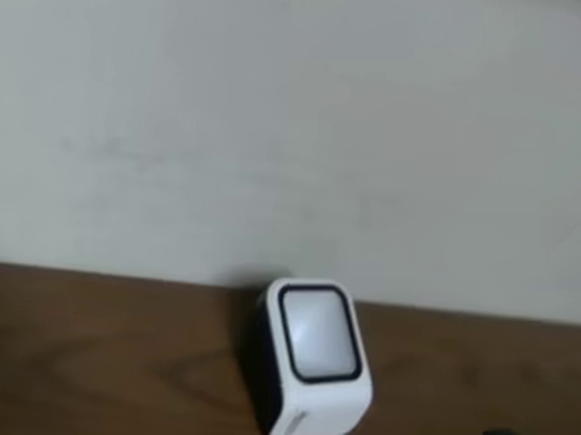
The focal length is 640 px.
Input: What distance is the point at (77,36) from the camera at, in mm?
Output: 410 mm
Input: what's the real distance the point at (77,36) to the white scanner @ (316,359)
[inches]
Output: 12.5 in
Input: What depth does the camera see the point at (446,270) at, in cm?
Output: 72.0 cm
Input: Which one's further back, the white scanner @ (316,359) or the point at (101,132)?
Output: the white scanner @ (316,359)
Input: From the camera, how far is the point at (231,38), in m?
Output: 0.445 m
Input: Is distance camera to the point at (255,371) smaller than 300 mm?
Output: no
